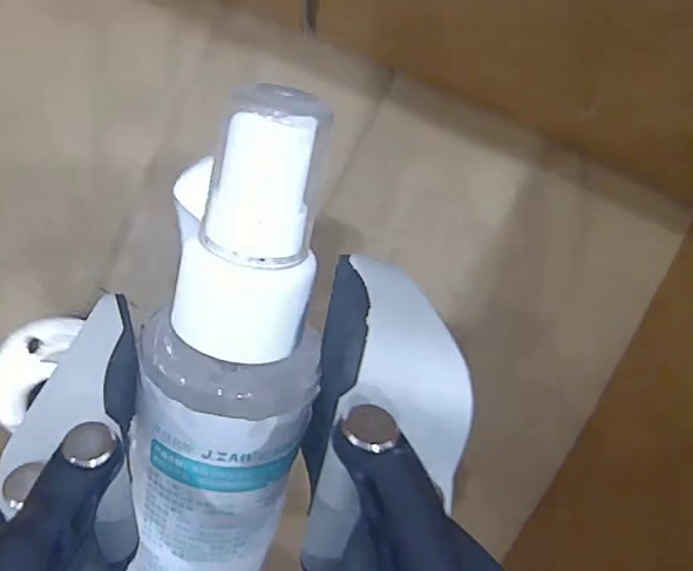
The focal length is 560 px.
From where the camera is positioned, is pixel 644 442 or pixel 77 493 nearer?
pixel 77 493

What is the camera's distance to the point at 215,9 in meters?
0.191

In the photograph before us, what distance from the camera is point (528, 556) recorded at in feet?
0.643

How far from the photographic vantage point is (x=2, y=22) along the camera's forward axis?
7.27 inches

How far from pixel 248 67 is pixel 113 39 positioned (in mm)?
49

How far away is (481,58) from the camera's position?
0.164m

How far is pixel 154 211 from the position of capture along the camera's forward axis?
192mm

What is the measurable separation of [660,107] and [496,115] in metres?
0.056

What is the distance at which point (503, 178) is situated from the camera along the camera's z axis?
202 millimetres

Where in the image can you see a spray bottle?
[209, 473]

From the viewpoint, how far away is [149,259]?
19.3 cm

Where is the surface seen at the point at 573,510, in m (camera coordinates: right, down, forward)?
(0.071, 0.072, 0.188)

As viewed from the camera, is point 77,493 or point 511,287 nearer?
point 77,493

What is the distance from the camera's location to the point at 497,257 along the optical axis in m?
0.203

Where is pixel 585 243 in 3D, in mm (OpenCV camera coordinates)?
(78, -13, 205)

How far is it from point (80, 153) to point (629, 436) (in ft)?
0.664

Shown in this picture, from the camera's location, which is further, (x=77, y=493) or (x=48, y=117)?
(x=48, y=117)

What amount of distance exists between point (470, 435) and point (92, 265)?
14.7 cm
